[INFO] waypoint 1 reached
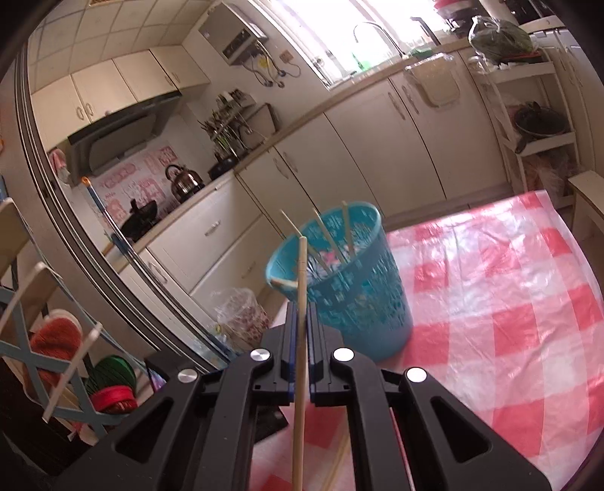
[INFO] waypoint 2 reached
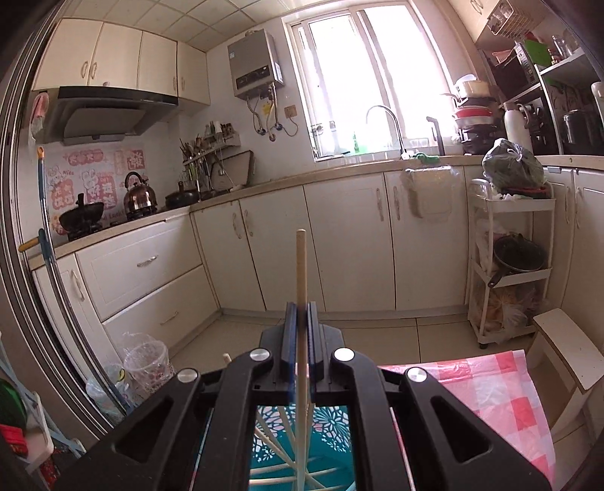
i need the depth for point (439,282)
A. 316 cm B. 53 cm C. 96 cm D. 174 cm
C. 96 cm
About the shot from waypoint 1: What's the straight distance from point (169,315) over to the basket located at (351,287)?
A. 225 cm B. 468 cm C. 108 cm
C. 108 cm
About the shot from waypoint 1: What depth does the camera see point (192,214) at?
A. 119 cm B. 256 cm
A. 119 cm
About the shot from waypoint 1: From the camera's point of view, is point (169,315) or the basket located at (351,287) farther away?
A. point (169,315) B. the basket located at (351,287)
A. point (169,315)
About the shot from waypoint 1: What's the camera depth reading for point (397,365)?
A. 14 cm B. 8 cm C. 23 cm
C. 23 cm
